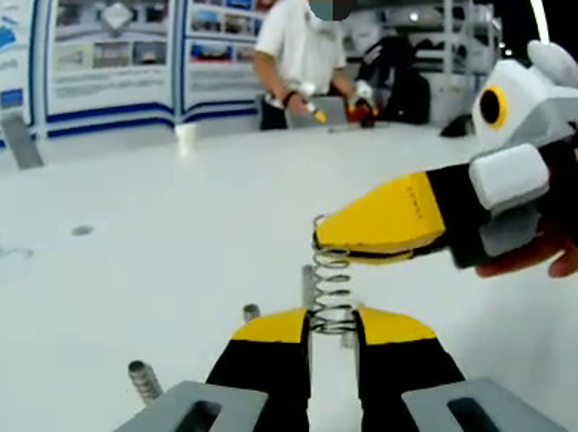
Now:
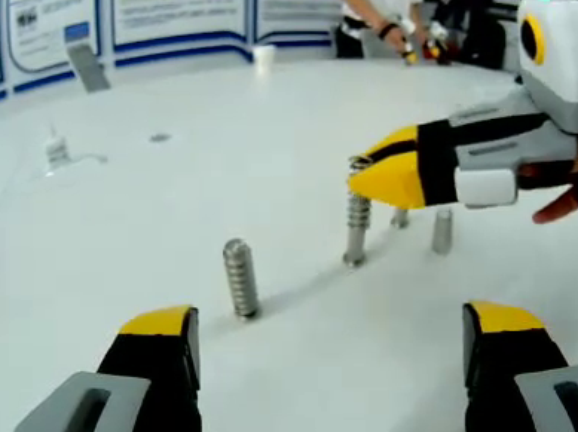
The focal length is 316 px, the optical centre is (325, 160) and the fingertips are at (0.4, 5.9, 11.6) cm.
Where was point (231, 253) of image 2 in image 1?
[136, 375]
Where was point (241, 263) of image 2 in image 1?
[145, 381]
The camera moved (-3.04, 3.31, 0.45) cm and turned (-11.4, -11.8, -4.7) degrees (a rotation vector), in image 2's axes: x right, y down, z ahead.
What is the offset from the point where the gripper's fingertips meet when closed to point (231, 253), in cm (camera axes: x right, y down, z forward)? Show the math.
Same point in image 1: (136, 375)
Lens distortion: too large to triangulate
Estimated depth ≈ 15.3 cm
Right of the camera ≈ -4.9 cm
Down from the camera ≈ 4.8 cm
Offset = (right, down, depth) − fingertips = (-4.9, 4.8, 15.3) − (0.4, 5.9, 11.6) = (-5.3, -1.1, 3.7) cm
Between the fingers? no
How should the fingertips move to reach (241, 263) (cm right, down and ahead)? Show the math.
Same point in image 1: (145, 381)
Lens distortion: too large to triangulate
Estimated depth ≈ 15.7 cm
Right of the camera ≈ -4.4 cm
Down from the camera ≈ 5.5 cm
Offset = (right, down, depth) − fingertips = (-4.4, 5.5, 15.7) − (0.4, 5.9, 11.6) = (-4.8, -0.4, 4.1) cm
Between the fingers? no
